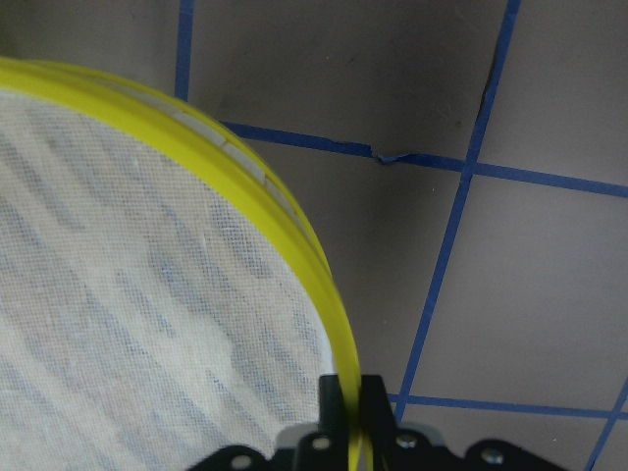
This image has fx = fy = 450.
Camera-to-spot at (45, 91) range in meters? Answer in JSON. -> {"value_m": 0.11}
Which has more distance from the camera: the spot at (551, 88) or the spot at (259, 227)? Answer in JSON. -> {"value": "spot at (551, 88)"}
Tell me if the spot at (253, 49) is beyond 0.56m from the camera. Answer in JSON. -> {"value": false}
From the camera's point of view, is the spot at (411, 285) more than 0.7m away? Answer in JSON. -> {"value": false}
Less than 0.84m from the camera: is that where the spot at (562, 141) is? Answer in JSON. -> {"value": true}
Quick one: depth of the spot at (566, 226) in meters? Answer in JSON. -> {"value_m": 0.41}
